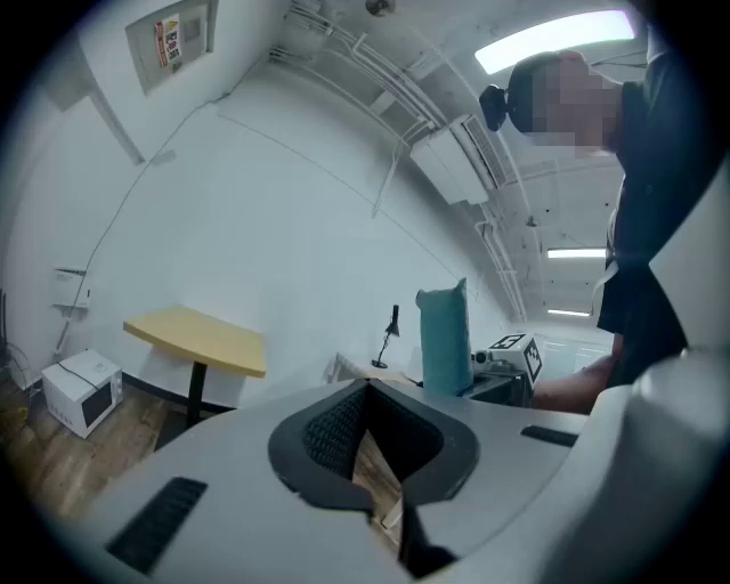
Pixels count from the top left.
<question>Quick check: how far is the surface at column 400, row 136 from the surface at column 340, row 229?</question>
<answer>4.4 ft</answer>
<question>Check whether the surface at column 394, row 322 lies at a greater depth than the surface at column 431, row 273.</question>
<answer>no</answer>
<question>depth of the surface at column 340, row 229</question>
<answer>4.6 ft</answer>
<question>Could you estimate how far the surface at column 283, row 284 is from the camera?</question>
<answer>3.9 ft</answer>
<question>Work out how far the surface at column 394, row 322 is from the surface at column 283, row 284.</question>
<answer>3.0 ft</answer>
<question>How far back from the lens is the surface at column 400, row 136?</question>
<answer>4.9 ft</answer>
